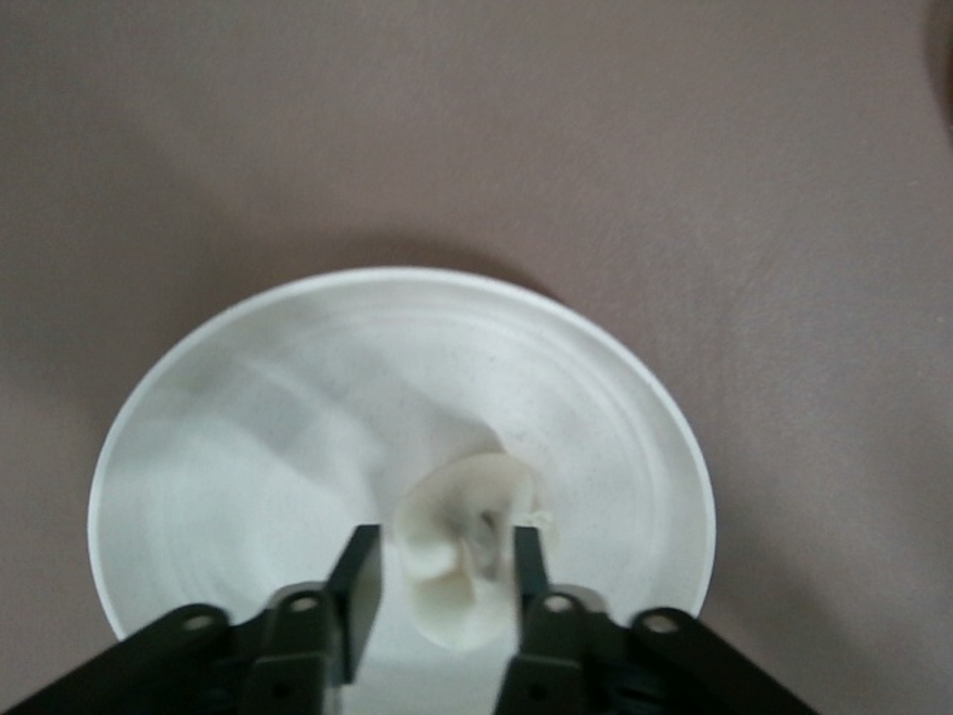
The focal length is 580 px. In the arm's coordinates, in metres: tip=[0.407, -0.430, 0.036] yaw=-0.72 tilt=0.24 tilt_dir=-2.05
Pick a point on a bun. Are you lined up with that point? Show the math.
Bun: pixel (465, 514)
Going straight down, the gripper lands at: (444, 563)
Error right in the picture ≈ 0.006 m
Error up in the picture ≈ 0.011 m
Picture right, in the arm's axes = (cos(yaw), sin(yaw)) = (cos(-0.72), sin(-0.72)) = (0.752, -0.659)
Picture up, in the arm's axes = (-sin(yaw), cos(yaw)) = (0.659, 0.752)
Move = error right × picture right + error up × picture up = 0.006 × (0.752, -0.659) + 0.011 × (0.659, 0.752) = (0.012, 0.004) m
Goal = tip + move = (0.407, -0.430) + (0.012, 0.004) = (0.419, -0.426) m
Distance to move = √(0.012² + 0.004²) = 0.013 m
Lined up (within 0.02 m)? 0.013 < 0.02, so yes
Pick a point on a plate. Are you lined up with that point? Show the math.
Plate: pixel (255, 447)
Going straight down, the gripper lands at: (444, 563)
Error right in the picture ≈ -0.061 m
Error up in the picture ≈ 0.027 m
Picture right, in the arm's axes = (cos(yaw), sin(yaw)) = (cos(-0.72), sin(-0.72)) = (0.752, -0.659)
Picture up, in the arm's axes = (-sin(yaw), cos(yaw)) = (0.659, 0.752)
Move = error right × picture right + error up × picture up = -0.061 × (0.752, -0.659) + 0.027 × (0.659, 0.752) = (-0.028, 0.061) m
Goal = tip + move = (0.407, -0.430) + (-0.028, 0.061) = (0.379, -0.369) m
Distance to move = √((-0.028)² + 0.061²) = 0.067 m
Lined up (within 0.02 m)? 0.067 ≥ 0.02, so no
